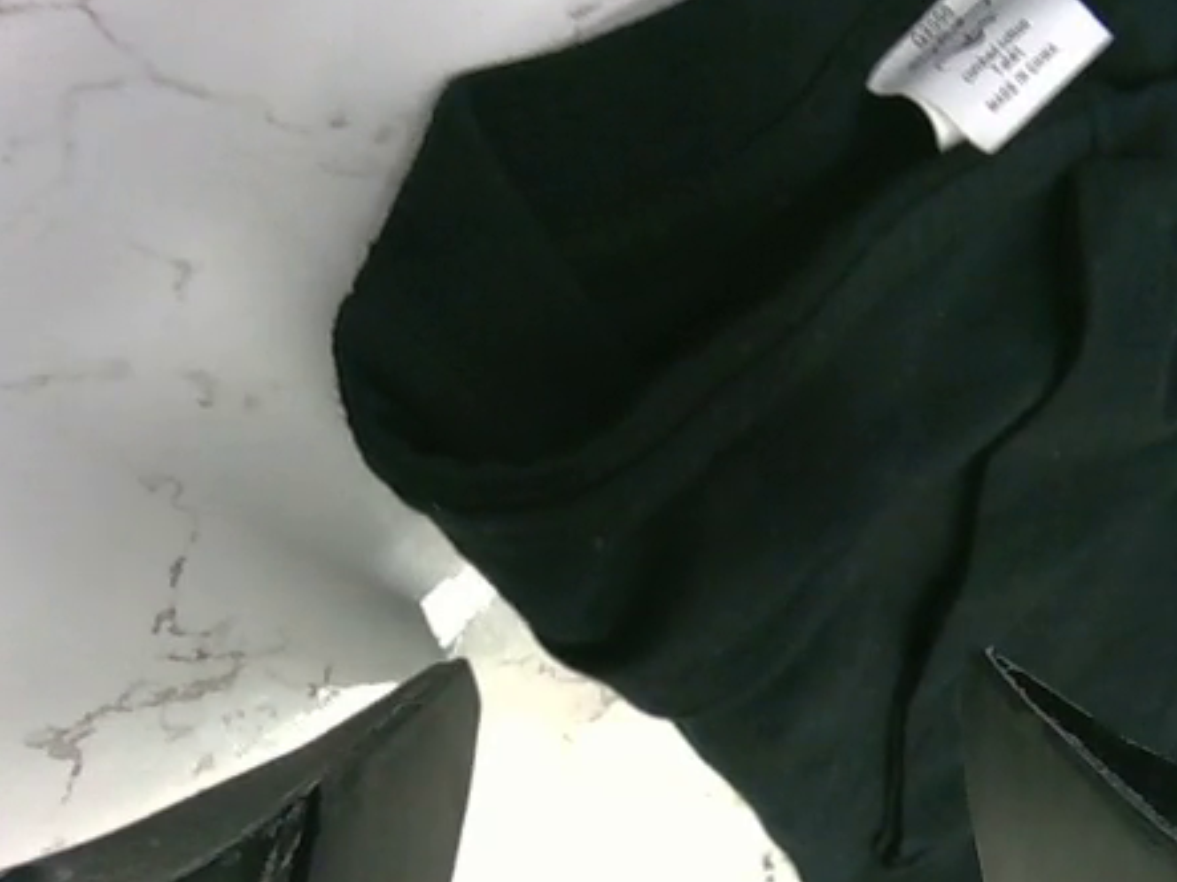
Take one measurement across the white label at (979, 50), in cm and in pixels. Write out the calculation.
Physical size ~ 2.2 cm
Opposite edges: (935, 5), (1040, 111)
Size in the image = sqrt((1040 - 935)**2 + (111 - 5)**2) = 149 px
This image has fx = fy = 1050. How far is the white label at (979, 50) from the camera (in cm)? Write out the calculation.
Depth = focal length * physical size / size in the image = 1050 * 2.2 / 149 = 15.5 cm
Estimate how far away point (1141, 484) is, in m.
0.215
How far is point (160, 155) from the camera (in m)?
0.102
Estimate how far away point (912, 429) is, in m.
0.166
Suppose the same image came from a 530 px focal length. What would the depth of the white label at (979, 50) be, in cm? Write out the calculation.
Depth = focal length * physical size / size in the image = 530 * 2.2 / 149 = 7.8 cm
